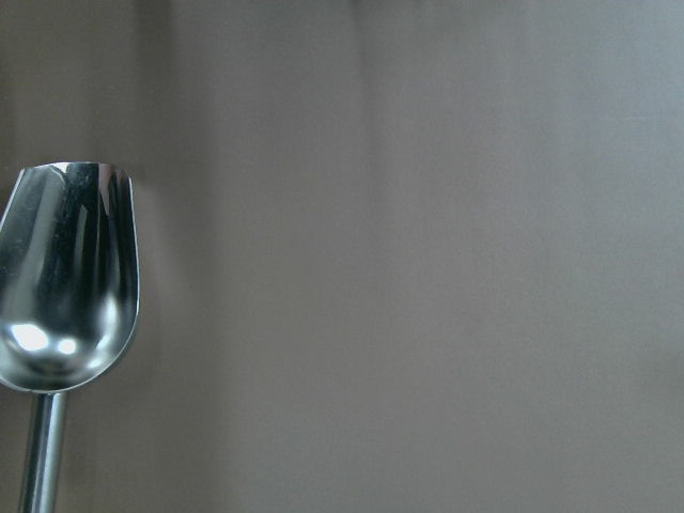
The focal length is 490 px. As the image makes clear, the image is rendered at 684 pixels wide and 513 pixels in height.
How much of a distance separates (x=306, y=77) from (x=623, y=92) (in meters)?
0.233

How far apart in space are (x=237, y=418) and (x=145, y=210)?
6.21 inches

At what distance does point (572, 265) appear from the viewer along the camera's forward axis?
35.9cm

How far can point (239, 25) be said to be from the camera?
0.346 meters

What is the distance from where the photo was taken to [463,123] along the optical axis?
1.167 ft

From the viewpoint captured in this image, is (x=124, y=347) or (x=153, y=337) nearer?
(x=124, y=347)

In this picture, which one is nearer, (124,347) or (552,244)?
(124,347)

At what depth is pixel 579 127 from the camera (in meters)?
0.361

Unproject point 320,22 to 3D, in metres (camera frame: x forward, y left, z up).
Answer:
(0.350, 0.016, 0.164)

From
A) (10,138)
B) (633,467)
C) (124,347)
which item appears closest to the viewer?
(124,347)

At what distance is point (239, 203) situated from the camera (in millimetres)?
345

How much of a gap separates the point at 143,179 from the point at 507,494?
340mm

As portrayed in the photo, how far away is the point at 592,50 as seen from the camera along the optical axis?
0.362m

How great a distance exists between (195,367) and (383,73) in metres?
0.245

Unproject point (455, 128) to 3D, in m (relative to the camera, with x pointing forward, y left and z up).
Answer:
(0.355, -0.081, 0.091)

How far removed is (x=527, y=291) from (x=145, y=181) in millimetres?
281

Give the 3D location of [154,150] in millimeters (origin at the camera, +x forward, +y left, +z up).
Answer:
(342, 131, 72)

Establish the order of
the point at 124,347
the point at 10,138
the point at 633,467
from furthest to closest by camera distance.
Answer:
the point at 633,467 > the point at 10,138 > the point at 124,347

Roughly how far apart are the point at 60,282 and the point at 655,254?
413 millimetres

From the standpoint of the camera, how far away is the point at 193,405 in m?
0.341

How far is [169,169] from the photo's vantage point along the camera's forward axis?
34.2cm

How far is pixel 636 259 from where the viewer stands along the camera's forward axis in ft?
1.188
